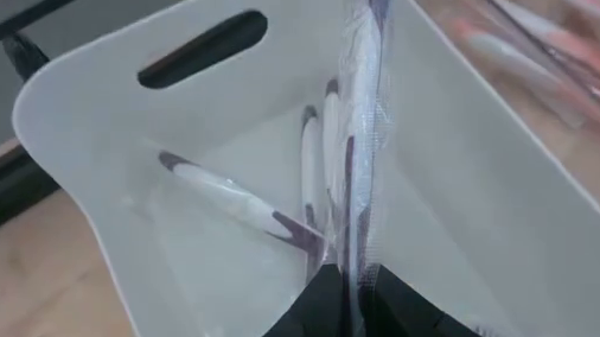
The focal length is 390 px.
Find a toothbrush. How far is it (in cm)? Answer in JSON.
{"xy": [230, 198], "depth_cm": 18.3}
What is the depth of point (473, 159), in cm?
20.1
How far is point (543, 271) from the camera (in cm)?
18.0
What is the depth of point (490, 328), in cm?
17.3
